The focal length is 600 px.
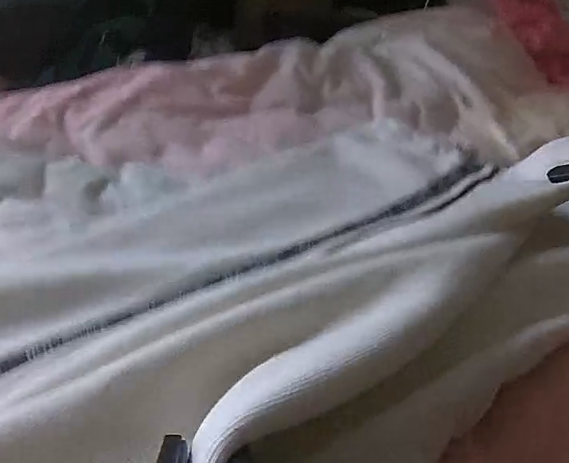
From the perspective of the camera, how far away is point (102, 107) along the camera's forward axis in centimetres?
58.2

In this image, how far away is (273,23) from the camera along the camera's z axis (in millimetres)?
1635

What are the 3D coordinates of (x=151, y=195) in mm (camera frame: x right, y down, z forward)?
(-103, -29, 456)

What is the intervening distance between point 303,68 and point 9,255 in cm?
48.2

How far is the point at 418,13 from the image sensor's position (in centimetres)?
96.1

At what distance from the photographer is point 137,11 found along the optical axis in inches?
57.76

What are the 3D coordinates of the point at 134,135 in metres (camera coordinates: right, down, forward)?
(-0.139, -0.093, 0.544)

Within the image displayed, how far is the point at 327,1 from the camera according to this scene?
1728 mm

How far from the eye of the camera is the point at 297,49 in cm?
76.8

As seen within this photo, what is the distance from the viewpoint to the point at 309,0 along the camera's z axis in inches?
67.23

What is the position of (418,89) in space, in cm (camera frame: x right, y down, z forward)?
(17.6, -18.6, 75.2)

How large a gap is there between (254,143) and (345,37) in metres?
0.442

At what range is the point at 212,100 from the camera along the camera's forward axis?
63.9 centimetres

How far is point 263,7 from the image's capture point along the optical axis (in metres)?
1.712
